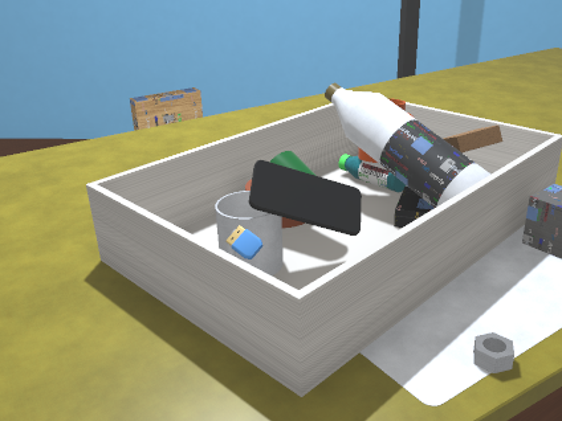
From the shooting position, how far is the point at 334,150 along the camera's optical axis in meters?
1.148

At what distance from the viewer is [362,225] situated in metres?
0.916

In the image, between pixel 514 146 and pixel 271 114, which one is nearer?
pixel 514 146

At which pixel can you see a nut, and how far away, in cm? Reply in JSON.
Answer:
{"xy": [499, 350], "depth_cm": 63.7}

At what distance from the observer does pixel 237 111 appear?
1499 mm

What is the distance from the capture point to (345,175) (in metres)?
1.098

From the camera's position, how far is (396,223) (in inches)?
35.58

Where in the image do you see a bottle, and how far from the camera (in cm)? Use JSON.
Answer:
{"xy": [404, 146], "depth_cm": 86.6}

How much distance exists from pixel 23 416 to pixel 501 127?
0.808 meters

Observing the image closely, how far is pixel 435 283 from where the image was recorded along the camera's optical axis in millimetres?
740

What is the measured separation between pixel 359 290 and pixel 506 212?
13.41 inches

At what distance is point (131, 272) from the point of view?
79.1cm

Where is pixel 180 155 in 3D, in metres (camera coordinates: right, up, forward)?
(-0.150, 0.083, 0.889)

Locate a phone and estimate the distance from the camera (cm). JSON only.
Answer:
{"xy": [305, 197], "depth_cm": 77.9}

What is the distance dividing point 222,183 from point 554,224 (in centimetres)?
50.4

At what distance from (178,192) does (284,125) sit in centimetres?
23.7

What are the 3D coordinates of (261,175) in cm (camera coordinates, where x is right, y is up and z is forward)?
(-2.5, 4.6, 77.2)

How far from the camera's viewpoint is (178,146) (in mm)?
1281
